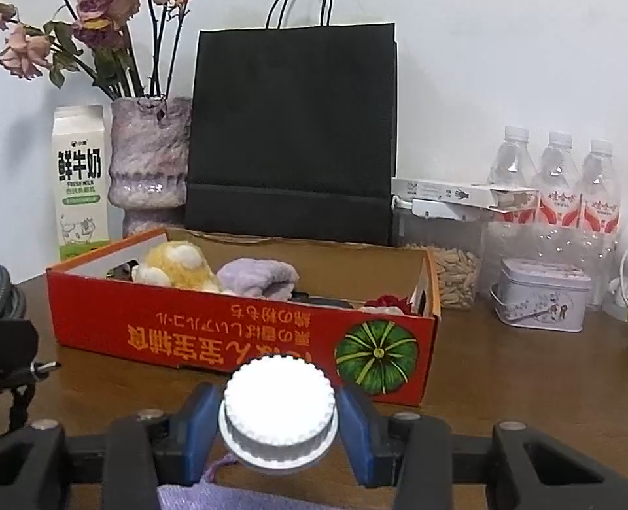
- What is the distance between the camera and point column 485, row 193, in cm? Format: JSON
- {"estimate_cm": 48.3}
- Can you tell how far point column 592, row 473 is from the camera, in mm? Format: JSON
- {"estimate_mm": 67}
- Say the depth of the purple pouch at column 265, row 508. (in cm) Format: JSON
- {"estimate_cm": 21.4}
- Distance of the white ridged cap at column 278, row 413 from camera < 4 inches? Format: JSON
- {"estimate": false}
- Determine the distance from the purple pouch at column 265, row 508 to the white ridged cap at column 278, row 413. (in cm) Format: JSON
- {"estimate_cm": 11.3}
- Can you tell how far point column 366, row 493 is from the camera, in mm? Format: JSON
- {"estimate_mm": 241}
